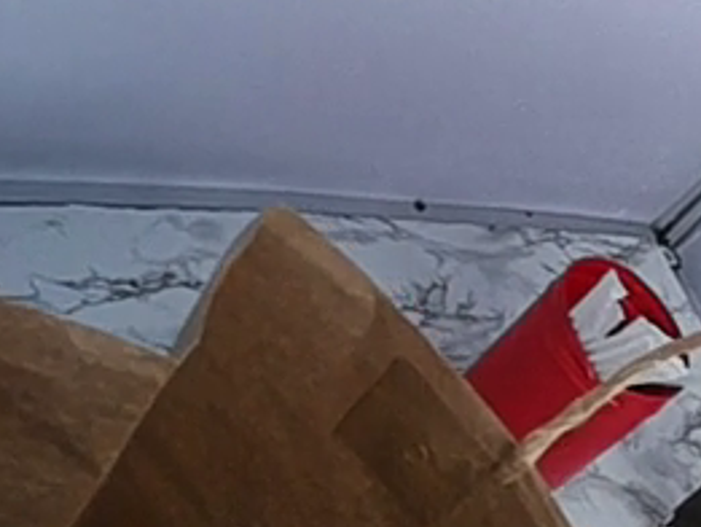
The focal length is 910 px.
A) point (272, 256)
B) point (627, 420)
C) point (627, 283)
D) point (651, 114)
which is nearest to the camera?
point (272, 256)

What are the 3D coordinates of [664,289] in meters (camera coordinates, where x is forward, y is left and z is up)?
(0.879, -0.317, -0.021)

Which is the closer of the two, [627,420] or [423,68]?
[627,420]

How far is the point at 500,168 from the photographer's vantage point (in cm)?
80.5

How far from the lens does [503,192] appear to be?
2.761 ft

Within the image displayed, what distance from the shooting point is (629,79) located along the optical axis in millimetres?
754

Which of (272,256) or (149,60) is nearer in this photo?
(272,256)

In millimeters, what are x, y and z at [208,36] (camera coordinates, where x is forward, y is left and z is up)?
(576, 91, 149)

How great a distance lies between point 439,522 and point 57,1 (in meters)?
0.42

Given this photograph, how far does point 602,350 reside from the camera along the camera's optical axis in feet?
1.61

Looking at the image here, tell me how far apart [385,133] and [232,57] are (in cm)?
16.0

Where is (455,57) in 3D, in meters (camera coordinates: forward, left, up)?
(0.670, -0.079, 0.155)

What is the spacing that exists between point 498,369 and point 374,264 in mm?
168

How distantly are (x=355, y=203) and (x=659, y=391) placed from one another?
1.042 feet

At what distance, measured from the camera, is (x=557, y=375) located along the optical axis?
517 millimetres

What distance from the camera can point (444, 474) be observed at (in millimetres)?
220

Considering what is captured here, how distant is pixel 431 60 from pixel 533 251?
8.90 inches

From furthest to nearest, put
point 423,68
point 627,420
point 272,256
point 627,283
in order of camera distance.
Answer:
point 423,68
point 627,283
point 627,420
point 272,256

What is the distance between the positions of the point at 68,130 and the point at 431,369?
0.45m

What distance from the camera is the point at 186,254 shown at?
62.3 cm

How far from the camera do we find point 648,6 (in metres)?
0.69

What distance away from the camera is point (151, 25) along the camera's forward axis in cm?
55.5
